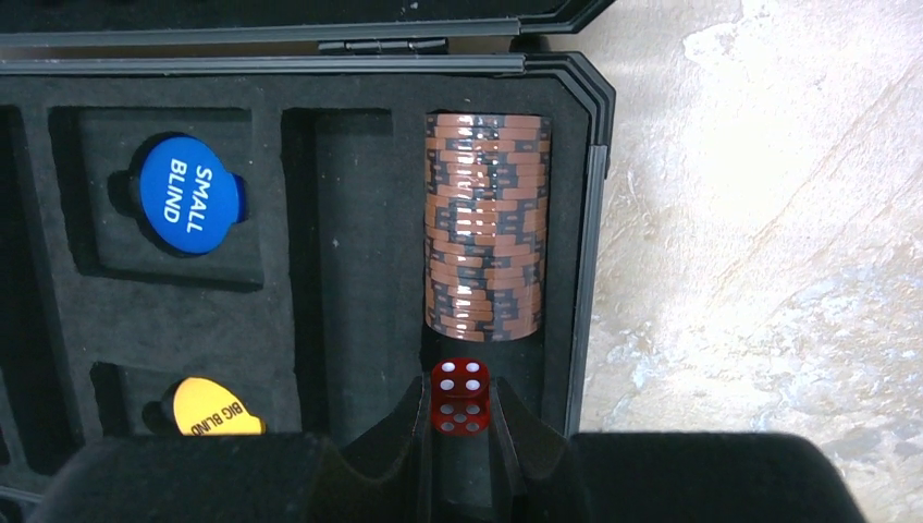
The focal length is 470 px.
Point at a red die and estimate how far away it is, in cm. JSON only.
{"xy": [459, 378], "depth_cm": 14.1}
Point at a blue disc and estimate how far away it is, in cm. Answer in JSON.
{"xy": [191, 191], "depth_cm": 19.6}
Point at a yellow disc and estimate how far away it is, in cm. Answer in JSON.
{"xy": [209, 411], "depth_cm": 22.3}
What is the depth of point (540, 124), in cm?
13.7
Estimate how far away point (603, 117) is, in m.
0.140
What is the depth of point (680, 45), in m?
0.176
